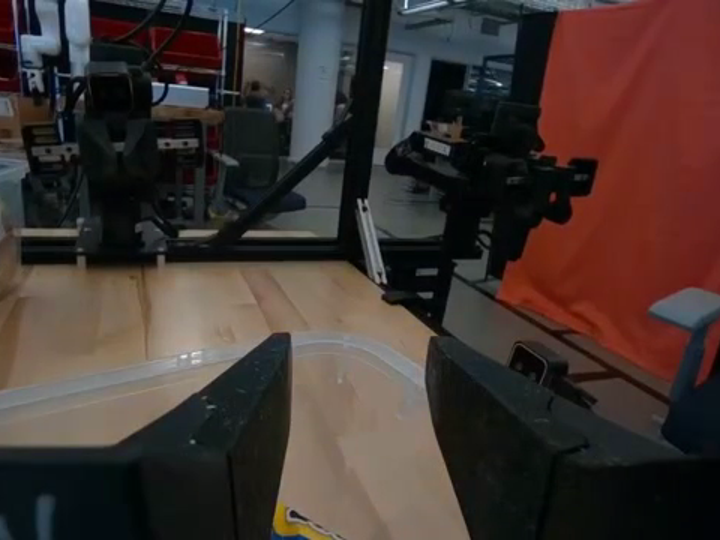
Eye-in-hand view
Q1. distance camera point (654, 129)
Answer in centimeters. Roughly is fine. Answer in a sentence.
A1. The distance from the camera to point (654, 129) is 240 centimeters.

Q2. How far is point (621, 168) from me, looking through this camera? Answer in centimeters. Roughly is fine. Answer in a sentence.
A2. In camera coordinates, point (621, 168) has a depth of 256 centimeters.

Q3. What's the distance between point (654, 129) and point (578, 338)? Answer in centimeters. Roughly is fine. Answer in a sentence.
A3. The distance from point (654, 129) to point (578, 338) is 121 centimeters.

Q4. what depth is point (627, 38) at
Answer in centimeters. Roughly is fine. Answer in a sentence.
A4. The camera is separated from point (627, 38) by 248 centimeters.

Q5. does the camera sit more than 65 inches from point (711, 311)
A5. nope

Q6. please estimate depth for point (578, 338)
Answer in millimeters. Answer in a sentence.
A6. The range from the camera to point (578, 338) is 2962 millimeters.

